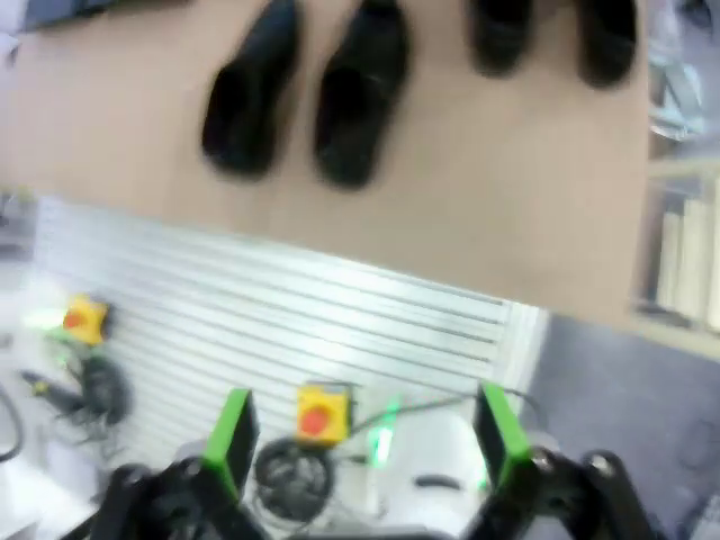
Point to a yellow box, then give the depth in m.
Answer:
(320, 411), 0.563 m

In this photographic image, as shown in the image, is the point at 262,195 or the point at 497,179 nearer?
the point at 497,179

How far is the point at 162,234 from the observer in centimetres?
67.1

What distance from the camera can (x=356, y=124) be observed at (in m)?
0.406

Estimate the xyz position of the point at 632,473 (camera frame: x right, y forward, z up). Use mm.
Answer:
(1107, 1272, -796)

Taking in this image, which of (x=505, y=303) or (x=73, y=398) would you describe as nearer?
(x=505, y=303)

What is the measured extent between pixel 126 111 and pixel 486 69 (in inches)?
20.33

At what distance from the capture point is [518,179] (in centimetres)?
44.6

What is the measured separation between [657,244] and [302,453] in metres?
1.316

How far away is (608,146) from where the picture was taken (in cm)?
42.5

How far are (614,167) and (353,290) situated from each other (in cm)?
41.1

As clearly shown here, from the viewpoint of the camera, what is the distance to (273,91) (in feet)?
1.417

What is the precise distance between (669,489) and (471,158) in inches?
71.17

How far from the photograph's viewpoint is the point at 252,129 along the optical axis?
1.337ft

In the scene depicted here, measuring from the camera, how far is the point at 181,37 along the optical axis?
0.496 m

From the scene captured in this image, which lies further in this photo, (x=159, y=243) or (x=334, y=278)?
(x=159, y=243)

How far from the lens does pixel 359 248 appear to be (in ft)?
1.574

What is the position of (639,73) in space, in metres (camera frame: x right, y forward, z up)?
(0.372, 0.407, 0.274)
